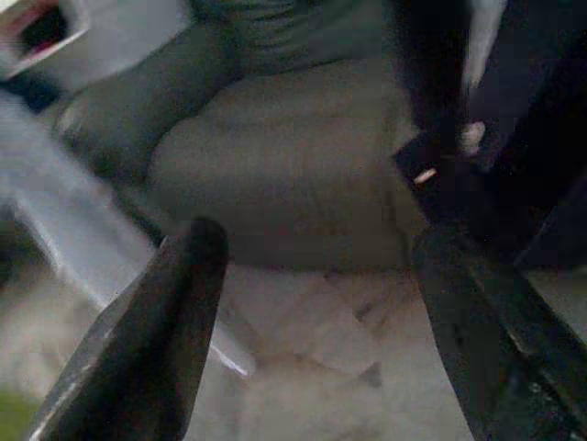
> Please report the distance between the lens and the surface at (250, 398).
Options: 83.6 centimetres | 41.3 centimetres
83.6 centimetres
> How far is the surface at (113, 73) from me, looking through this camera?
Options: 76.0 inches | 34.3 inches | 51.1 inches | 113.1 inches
34.3 inches
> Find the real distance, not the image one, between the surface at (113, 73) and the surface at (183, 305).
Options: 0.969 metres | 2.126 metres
0.969 metres
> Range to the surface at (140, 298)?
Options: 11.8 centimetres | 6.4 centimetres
6.4 centimetres
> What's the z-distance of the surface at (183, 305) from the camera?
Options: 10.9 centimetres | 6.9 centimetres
6.9 centimetres
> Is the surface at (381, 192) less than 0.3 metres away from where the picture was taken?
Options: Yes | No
No
